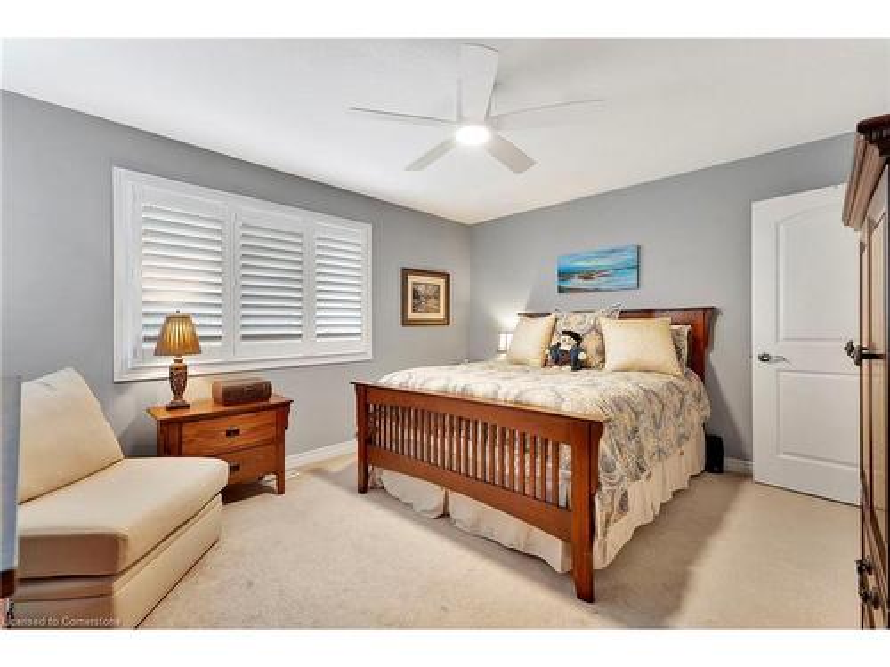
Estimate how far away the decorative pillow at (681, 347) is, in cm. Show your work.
Edges: (684, 325), (683, 370)
Physical size ≈ 36.1 cm
Apparent size = √((684 − 683)² + (370 − 325)²) = 45 px
Focal length ≈ 400 px
Distance = focal length × physical size ÷ apparent size = 400 × 36.1 ÷ 45 = 320.9 cm
